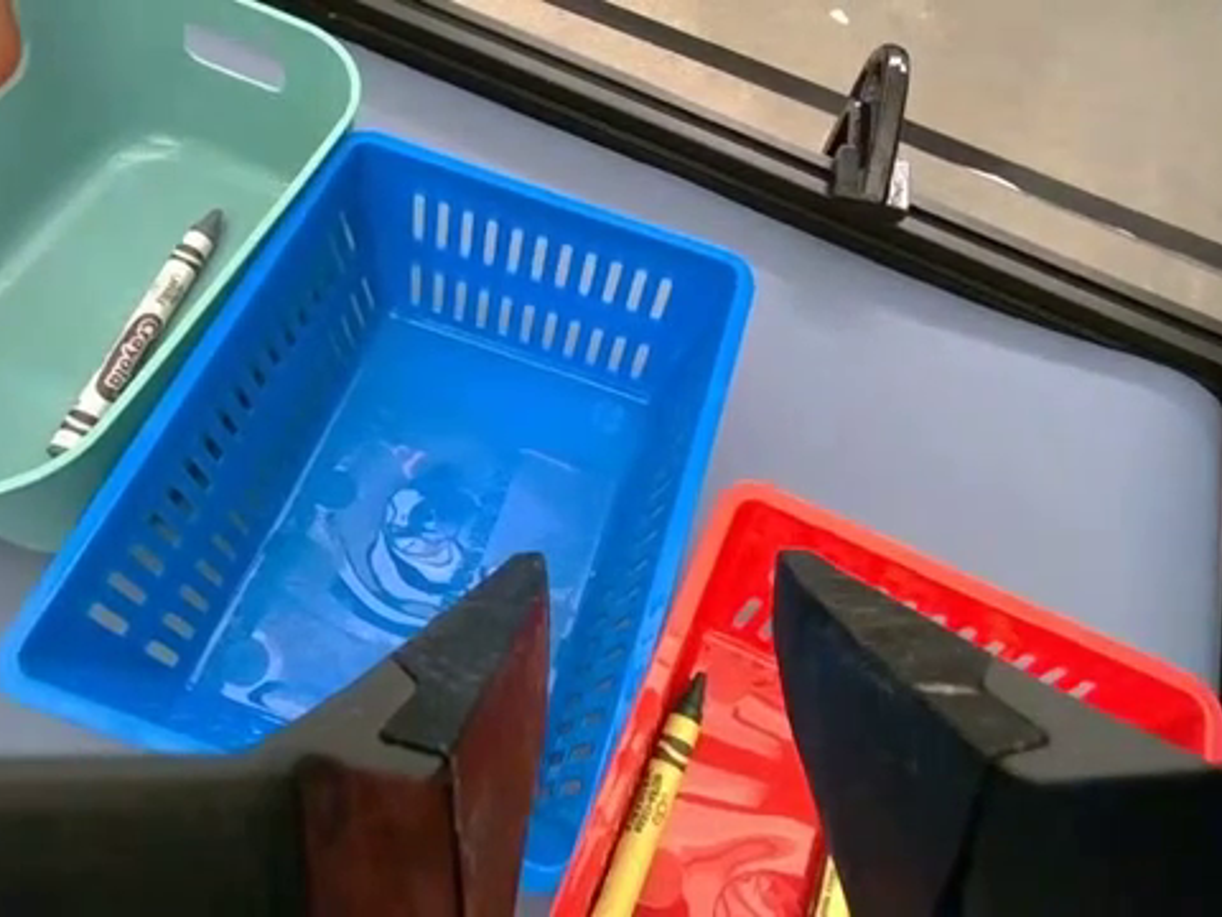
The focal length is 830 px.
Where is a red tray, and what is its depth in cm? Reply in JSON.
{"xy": [744, 785], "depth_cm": 20.4}
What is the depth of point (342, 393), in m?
0.238
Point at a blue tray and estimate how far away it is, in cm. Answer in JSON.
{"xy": [390, 485], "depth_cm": 22.9}
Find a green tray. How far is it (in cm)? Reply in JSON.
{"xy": [85, 306], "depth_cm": 24.0}
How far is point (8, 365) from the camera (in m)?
0.229
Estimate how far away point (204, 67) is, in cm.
24.5
